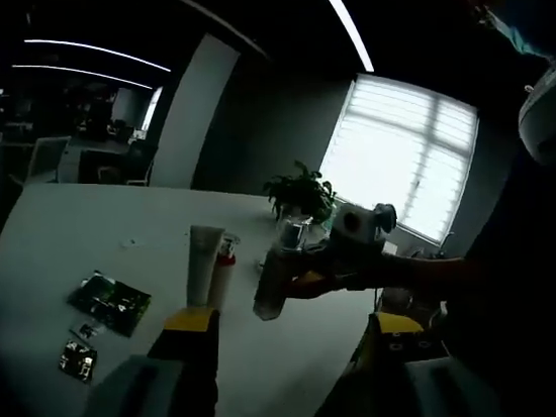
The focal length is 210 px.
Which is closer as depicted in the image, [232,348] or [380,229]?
[380,229]

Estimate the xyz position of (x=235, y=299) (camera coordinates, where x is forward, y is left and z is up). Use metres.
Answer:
(0.451, 0.101, -0.206)

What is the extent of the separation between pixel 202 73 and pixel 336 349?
3274 millimetres

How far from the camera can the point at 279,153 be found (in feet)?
9.867

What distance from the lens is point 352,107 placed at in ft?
8.258

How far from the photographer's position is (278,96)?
3.051 m

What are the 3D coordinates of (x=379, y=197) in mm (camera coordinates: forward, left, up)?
(2336, -1202, 143)

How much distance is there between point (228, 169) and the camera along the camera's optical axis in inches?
137.93

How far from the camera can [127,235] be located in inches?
20.34

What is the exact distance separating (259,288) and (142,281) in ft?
1.093

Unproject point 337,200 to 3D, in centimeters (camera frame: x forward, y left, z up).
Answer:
(262.2, -74.3, 10.6)

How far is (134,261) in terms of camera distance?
432 millimetres

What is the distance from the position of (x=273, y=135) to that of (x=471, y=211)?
284.1 centimetres

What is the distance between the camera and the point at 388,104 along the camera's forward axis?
223.1 centimetres

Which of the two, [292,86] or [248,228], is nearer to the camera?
[248,228]

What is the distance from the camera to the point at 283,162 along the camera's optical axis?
296.8 centimetres

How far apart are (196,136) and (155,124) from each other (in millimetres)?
685

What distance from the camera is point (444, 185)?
1872mm

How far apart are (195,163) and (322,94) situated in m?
2.119

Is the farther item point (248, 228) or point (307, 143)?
point (307, 143)

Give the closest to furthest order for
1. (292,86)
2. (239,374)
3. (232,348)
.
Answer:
(239,374) < (232,348) < (292,86)

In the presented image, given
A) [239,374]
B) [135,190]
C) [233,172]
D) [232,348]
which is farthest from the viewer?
[233,172]

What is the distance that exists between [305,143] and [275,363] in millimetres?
2767
